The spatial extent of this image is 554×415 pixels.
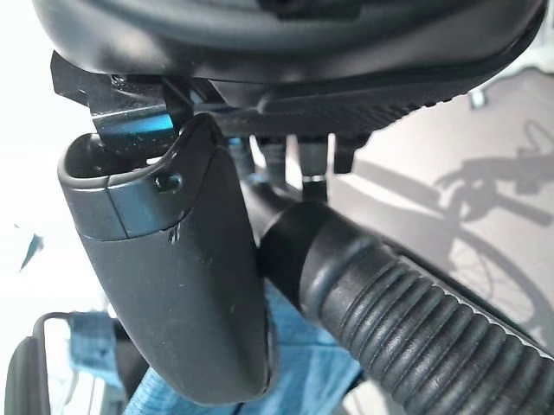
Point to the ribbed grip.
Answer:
(407, 316)

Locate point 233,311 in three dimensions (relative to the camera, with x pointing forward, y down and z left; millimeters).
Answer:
(73, 26, 12)

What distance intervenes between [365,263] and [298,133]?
0.049 m

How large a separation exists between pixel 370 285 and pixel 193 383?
60mm

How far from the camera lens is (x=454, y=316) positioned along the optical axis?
0.064 meters

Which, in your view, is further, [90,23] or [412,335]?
[412,335]

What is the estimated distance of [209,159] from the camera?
62 millimetres

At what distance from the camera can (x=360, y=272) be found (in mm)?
73

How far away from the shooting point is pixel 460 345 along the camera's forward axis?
0.191ft

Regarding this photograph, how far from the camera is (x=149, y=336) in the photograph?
0.069m

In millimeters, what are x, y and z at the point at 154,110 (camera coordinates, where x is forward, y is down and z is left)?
(54, -22, 25)

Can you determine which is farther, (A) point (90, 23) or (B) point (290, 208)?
(B) point (290, 208)

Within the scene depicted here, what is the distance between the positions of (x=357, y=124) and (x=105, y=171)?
0.225ft

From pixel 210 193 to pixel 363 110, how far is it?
1.71 inches

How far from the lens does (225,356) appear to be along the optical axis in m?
0.076

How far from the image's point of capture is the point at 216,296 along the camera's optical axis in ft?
0.224

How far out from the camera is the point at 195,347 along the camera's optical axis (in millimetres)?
72

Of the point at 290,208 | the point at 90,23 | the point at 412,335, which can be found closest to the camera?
the point at 90,23
